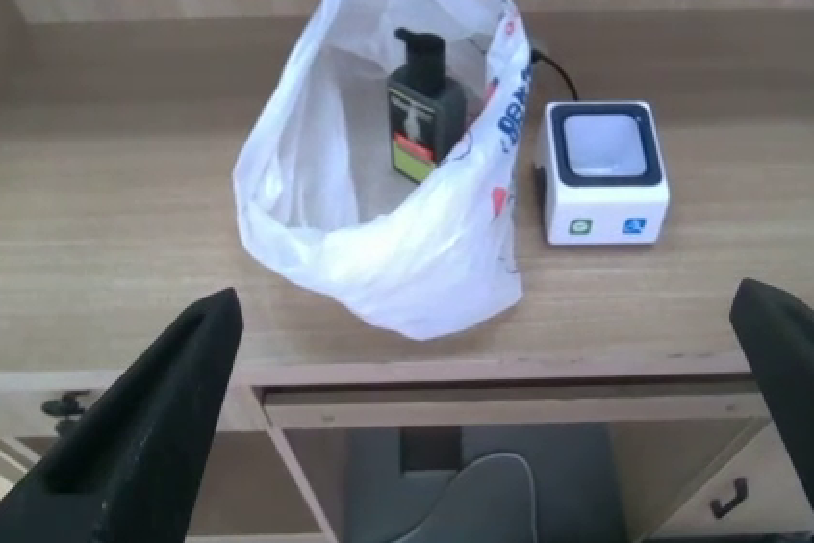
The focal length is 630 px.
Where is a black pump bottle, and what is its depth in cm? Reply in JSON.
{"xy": [424, 106], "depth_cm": 51.0}
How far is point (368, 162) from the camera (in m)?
0.59
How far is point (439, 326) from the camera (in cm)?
46.1
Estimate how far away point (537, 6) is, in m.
0.74
